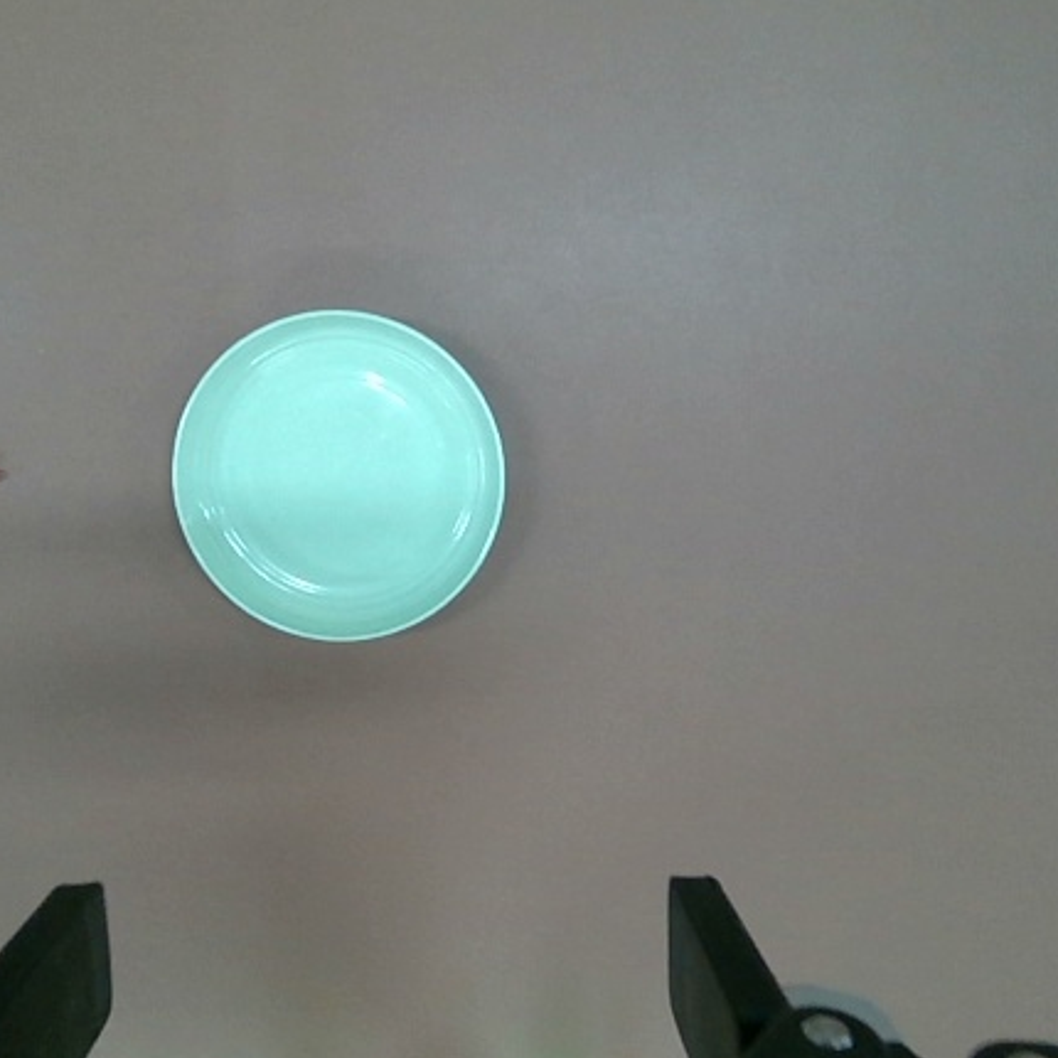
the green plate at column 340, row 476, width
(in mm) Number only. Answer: 199
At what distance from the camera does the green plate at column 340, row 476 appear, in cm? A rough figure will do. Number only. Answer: 59
